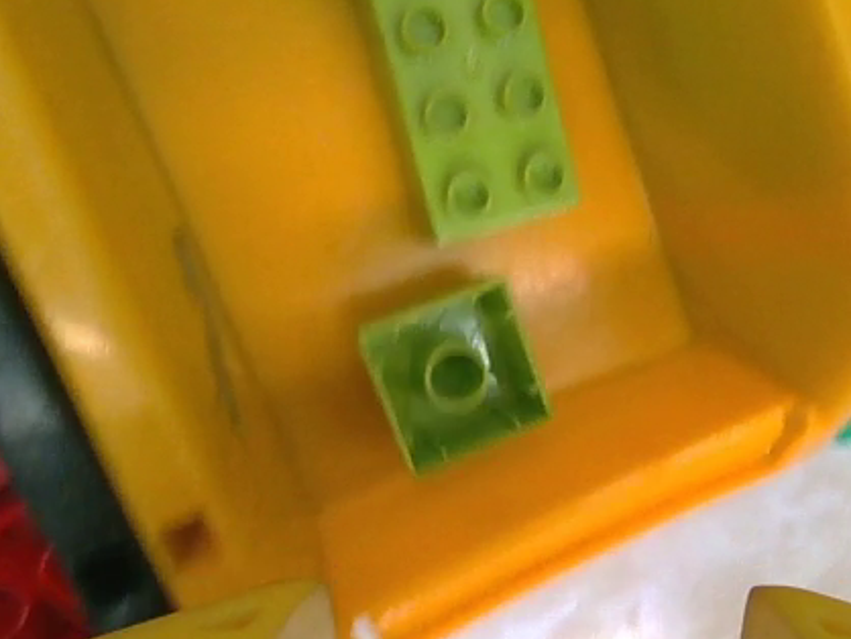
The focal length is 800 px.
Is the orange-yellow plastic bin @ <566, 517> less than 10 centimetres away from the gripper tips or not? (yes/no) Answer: Yes.
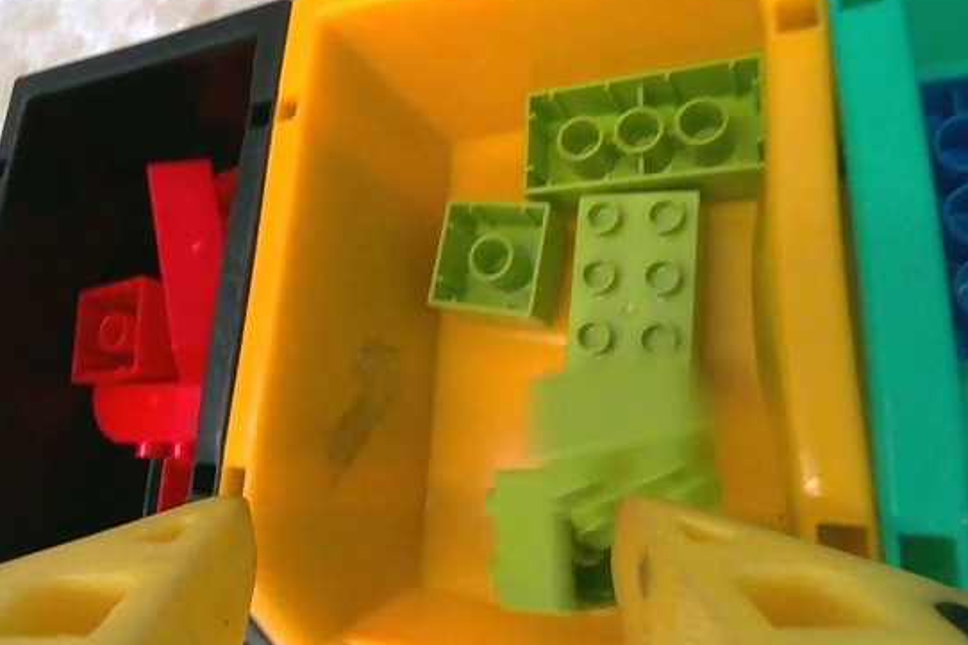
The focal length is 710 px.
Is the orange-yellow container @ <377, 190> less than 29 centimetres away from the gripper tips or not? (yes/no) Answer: Yes.
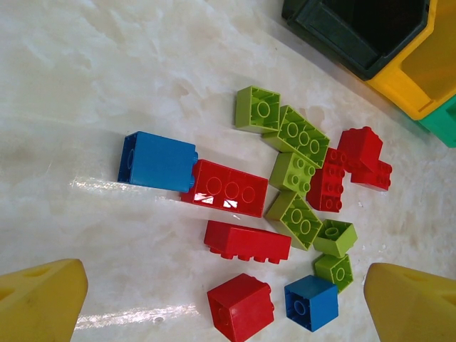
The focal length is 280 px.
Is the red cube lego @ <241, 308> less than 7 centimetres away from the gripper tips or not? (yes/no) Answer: No.
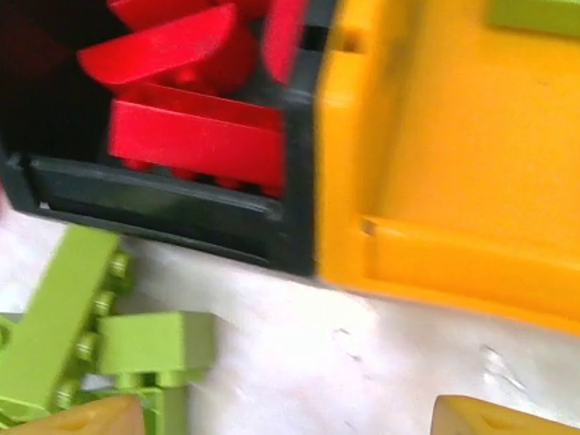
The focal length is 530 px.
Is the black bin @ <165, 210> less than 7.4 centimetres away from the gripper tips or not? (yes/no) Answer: No.
